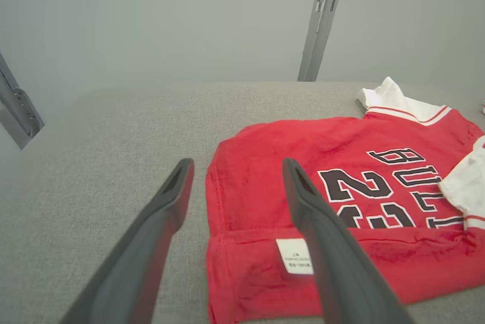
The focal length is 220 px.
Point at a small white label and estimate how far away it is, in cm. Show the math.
Location: (292, 247)
Edges: (290, 239), (300, 274)
Size in the image = √((300 − 290)² + (274 − 239)²) = 36 px
Actual size ≈ 2.9 cm
Depth = focal length × actual size ÷ size in the image = 220 × 2.9 ÷ 36 = 17.7 cm
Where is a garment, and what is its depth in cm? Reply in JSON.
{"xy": [377, 159], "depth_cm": 28.2}
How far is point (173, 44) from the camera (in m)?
0.685
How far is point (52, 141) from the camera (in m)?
0.328
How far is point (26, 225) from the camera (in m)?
0.221
